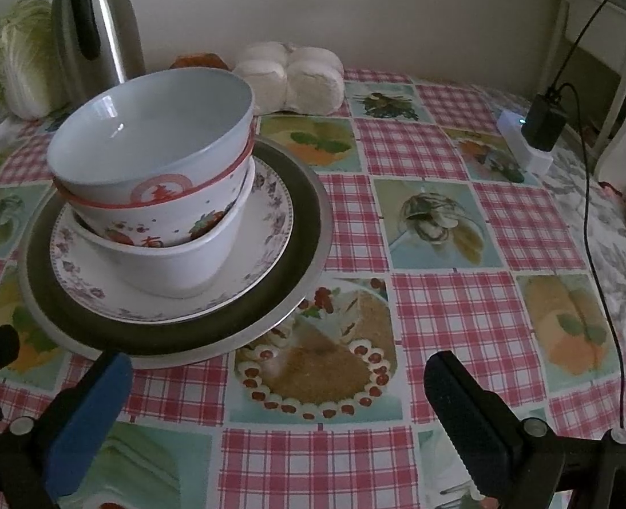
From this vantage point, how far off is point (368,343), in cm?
24.7 centimeters, roughly.
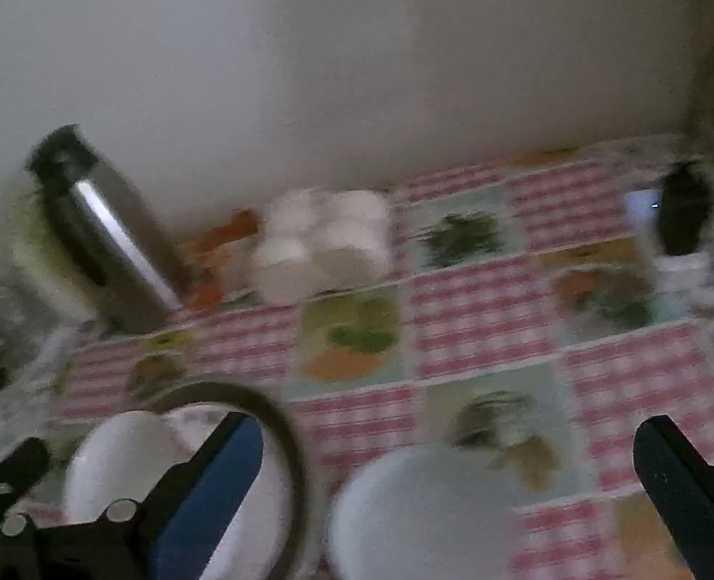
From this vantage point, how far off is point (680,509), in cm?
6.6 centimeters, roughly.
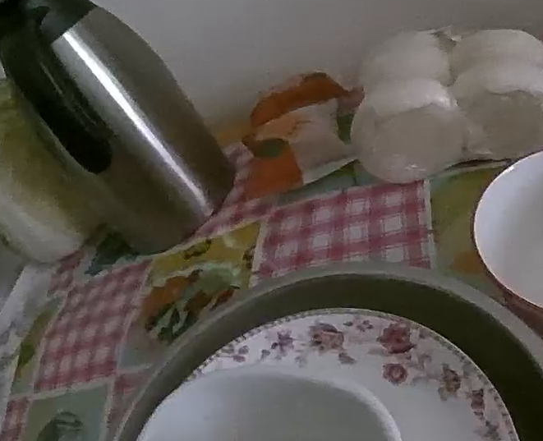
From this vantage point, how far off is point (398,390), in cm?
21.2 centimeters, roughly.
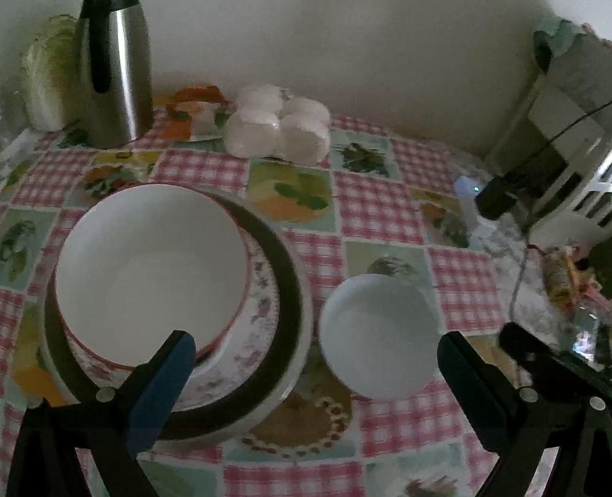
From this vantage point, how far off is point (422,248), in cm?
36.8 centimeters, roughly.
